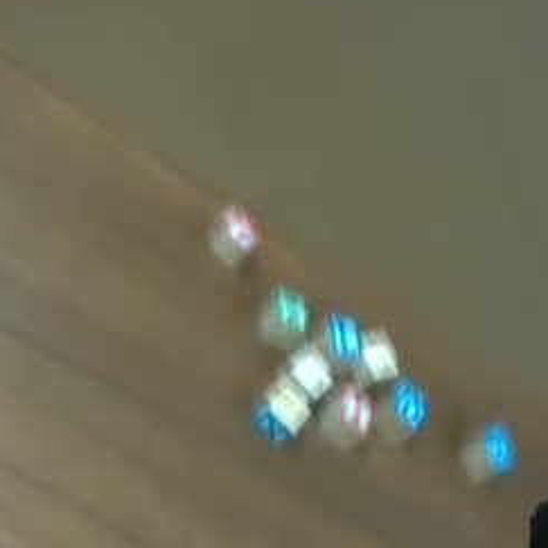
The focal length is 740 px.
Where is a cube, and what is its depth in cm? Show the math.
Pixel: (490, 447)
Edge pixels: (463, 465), (513, 440)
Size in pixels = √((513 − 463)² + (465 − 440)²) = 56 px
Real size ≈ 5.0 cm
Depth = focal length × real size ÷ size in pixels = 740 × 5.0 ÷ 56 = 66.1 cm
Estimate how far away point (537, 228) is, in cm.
60.4
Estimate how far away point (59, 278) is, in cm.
59.5
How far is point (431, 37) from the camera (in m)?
0.527
